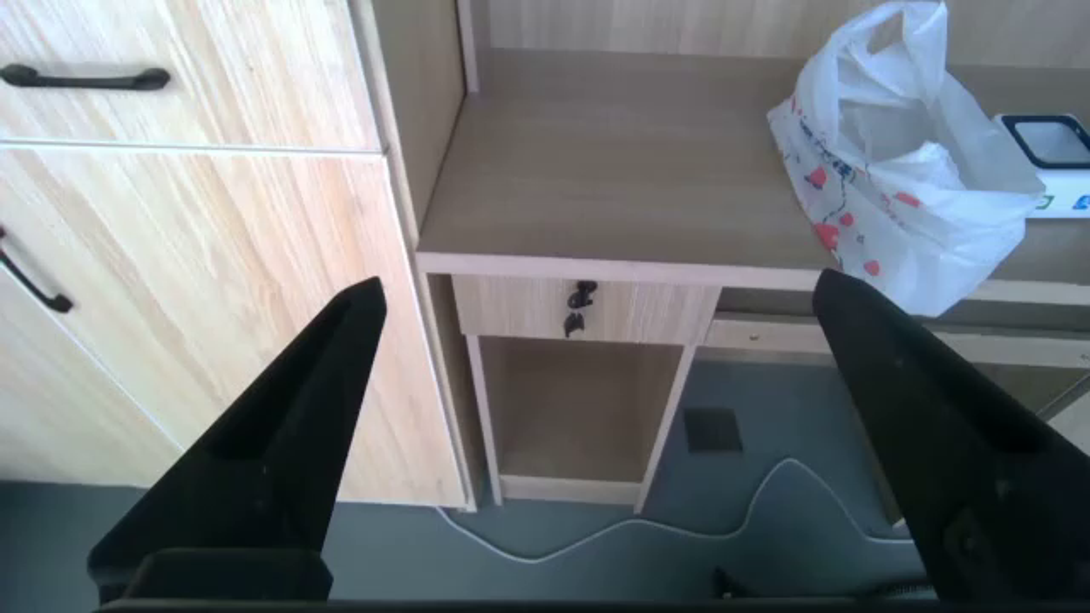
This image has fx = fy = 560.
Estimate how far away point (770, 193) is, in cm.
62.5
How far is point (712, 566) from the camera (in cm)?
99.7
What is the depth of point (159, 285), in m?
0.594
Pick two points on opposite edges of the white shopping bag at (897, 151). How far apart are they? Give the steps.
True size ≈ 29.8 cm
Opposite edges: (833, 33), (973, 289)
Size in pixels = √((973 − 833)² + (289 − 33)²) = 292 px
